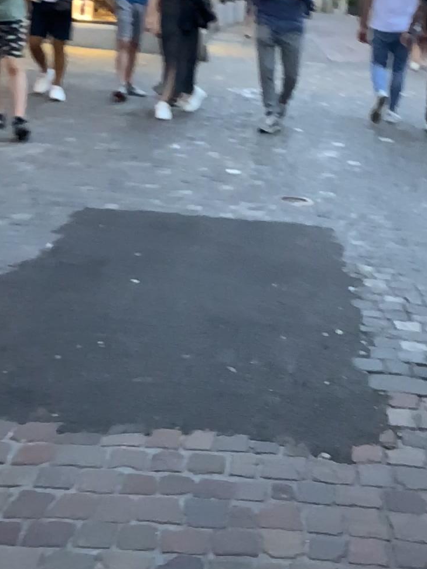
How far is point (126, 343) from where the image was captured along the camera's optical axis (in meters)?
3.17

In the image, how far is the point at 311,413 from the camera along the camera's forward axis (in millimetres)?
2771

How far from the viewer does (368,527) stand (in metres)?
2.22

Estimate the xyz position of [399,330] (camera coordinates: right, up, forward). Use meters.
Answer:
(0.68, -0.17, 3.43)

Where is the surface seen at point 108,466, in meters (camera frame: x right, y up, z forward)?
(-0.26, -0.45, 2.43)

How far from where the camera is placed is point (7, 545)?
2.12m

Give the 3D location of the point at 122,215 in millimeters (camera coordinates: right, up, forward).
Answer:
(-446, 337, 4641)

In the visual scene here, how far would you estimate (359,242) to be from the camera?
4458mm

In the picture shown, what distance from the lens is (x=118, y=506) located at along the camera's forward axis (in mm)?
2266

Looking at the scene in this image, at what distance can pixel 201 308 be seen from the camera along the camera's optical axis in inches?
138

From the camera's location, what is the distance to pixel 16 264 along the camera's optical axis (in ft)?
12.7

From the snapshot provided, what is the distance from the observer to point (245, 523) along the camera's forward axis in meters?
2.22
